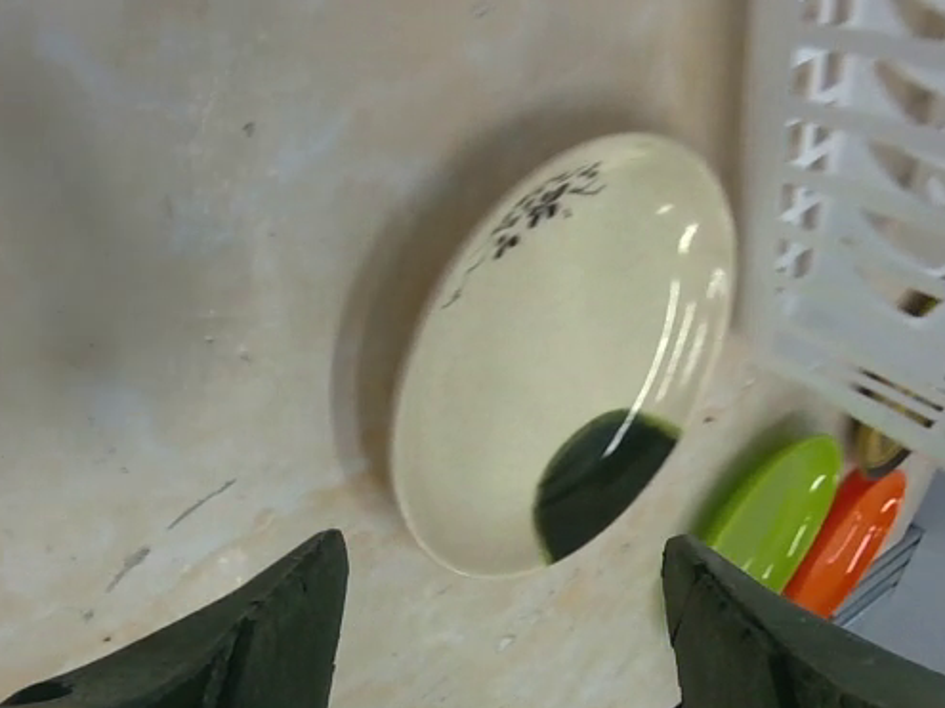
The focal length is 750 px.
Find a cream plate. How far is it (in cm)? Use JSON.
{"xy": [579, 310], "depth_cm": 25.0}
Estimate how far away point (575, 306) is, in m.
0.248
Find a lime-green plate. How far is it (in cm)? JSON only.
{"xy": [766, 525], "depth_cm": 44.6}
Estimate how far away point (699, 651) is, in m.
0.123
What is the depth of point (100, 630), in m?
0.186
